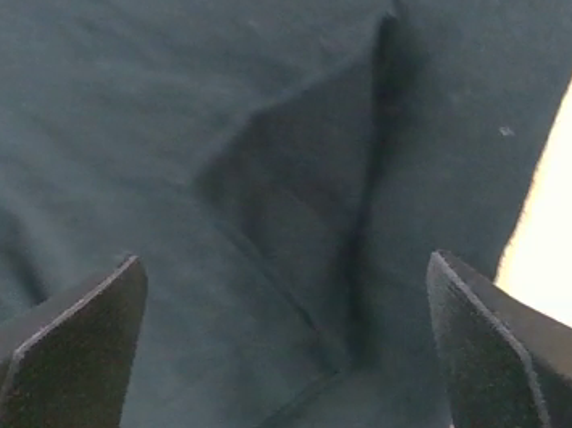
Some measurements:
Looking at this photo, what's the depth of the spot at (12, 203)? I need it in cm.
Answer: 23.3 centimetres
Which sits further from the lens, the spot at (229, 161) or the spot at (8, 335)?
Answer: the spot at (229, 161)
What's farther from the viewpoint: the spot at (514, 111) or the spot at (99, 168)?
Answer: the spot at (99, 168)
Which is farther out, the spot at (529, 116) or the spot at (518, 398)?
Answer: the spot at (529, 116)
